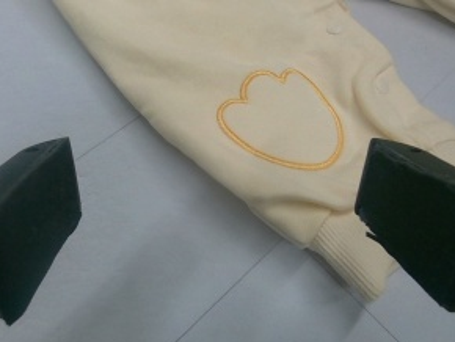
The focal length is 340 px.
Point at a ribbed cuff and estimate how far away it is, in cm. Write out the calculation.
Pixel: (352, 253)
Opposite edges: (323, 222), (385, 280)
Size in the image = √((385 - 323)² + (280 - 222)²) = 85 px
True size ≈ 3.1 cm
Distance from the camera = focal length × true size / size in the image = 340 × 3.1 / 85 = 12.4 cm
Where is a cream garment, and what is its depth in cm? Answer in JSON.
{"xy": [259, 80], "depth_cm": 16.9}
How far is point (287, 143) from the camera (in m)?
0.154
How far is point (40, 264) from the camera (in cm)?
7.9
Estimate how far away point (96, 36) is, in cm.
17.7
